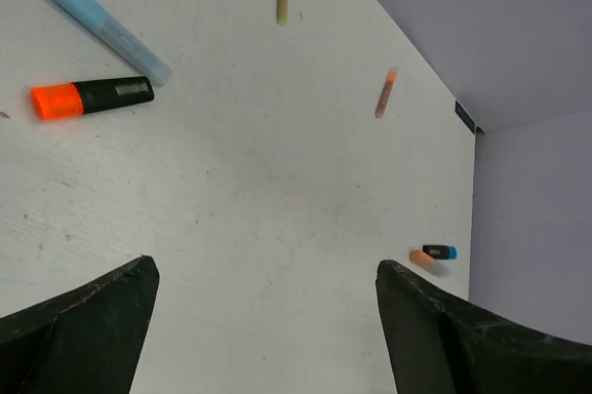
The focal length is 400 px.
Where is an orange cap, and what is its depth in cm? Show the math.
Location: (55, 101)
Edges: (54, 86), (59, 117)
Span in the image = √((59 − 54)² + (117 − 86)²) = 31 px
Actual span ≈ 2.5 cm
Depth = focal length × actual span / span in the image = 400 × 2.5 / 31 = 32.3 cm
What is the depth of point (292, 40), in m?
0.55
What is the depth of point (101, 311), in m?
0.11
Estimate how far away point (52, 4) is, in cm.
34.0
